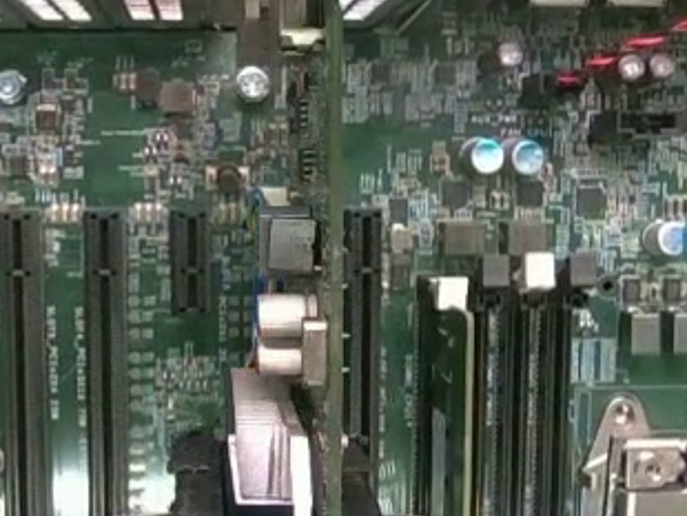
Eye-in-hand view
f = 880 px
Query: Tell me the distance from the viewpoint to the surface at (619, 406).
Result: 23.3 cm.
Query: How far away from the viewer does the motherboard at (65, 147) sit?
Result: 20.2 cm.
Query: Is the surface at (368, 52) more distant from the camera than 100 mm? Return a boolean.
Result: True
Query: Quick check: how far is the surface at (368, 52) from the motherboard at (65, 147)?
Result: 7.7 cm.
